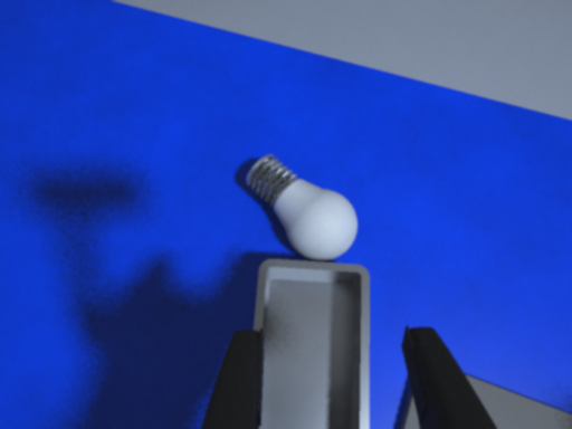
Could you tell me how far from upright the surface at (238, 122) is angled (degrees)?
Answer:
90°.
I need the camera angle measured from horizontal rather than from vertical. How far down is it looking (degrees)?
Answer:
70°.
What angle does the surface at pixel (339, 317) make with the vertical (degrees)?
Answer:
90°.
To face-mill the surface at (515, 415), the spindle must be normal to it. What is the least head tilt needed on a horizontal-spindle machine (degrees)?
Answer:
90°.
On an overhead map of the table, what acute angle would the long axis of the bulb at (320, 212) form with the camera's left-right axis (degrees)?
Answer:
44°.
